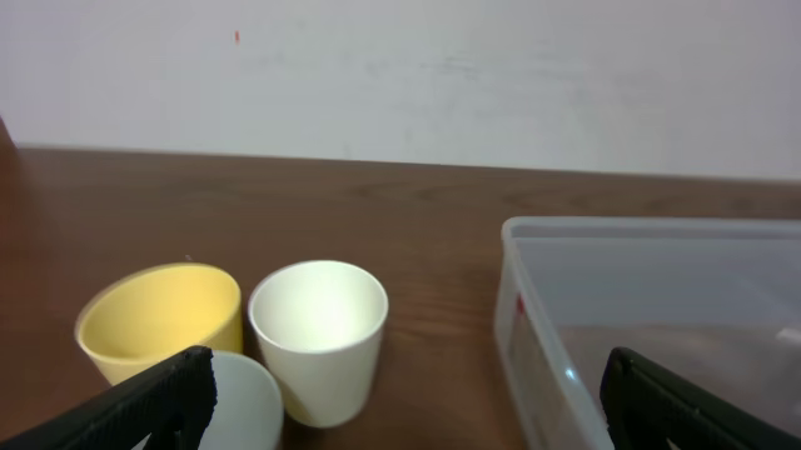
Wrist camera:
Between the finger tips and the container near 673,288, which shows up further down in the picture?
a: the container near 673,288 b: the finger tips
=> b
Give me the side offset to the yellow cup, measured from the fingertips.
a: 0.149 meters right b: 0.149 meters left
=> b
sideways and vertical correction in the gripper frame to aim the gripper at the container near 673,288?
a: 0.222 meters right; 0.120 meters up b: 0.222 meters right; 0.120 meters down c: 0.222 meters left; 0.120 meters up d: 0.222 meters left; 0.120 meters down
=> b
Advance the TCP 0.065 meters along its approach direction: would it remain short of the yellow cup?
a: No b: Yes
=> b
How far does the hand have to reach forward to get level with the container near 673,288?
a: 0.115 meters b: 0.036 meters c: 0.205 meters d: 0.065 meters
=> c
